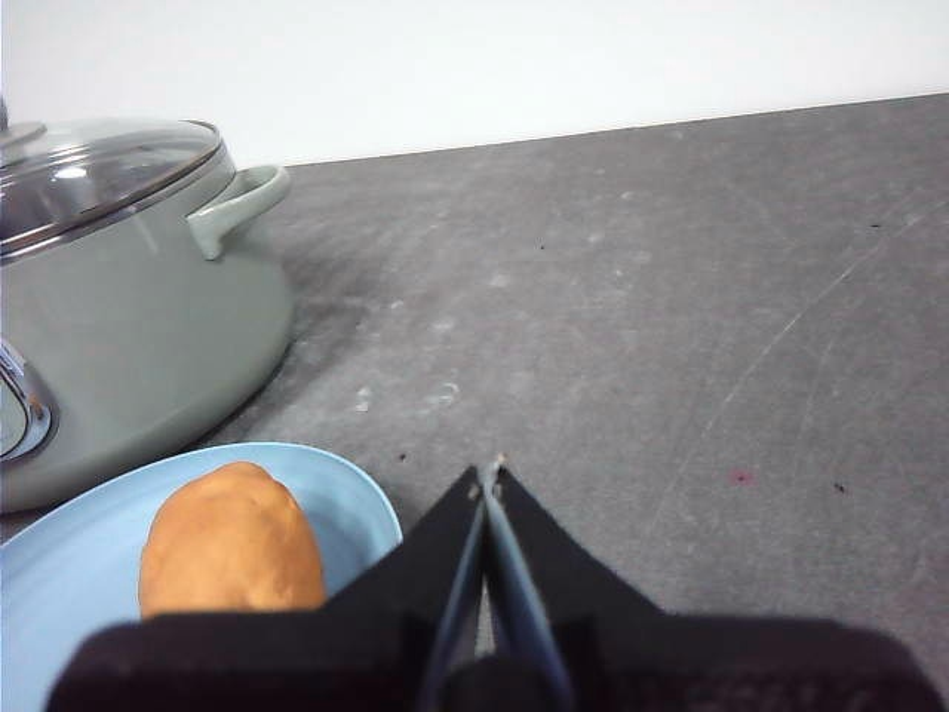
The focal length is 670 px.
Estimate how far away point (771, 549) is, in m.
0.25
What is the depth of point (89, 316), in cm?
30.0
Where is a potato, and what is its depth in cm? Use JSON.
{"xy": [230, 542], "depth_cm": 22.4}
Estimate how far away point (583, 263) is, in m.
0.47
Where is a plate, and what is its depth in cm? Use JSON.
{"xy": [88, 536], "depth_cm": 30.7}
